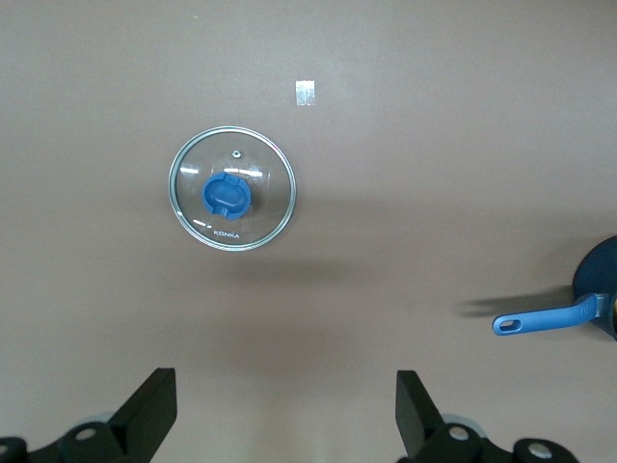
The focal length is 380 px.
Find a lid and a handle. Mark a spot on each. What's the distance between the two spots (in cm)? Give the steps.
Lid: pixel (232, 182), depth ≈ 46.2 cm
Handle: pixel (588, 308), depth ≈ 49.7 cm
Offset across the image ≈ 49.7 cm
Depth offset = 49.7 - 46.2 = 3.5 cm
Straight-line distance = √(offset across the image² + depth offset²) = √(49.7² + 3.5²) = 49.8 cm
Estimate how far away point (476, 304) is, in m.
0.58
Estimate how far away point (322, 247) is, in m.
0.55
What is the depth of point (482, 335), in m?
0.60
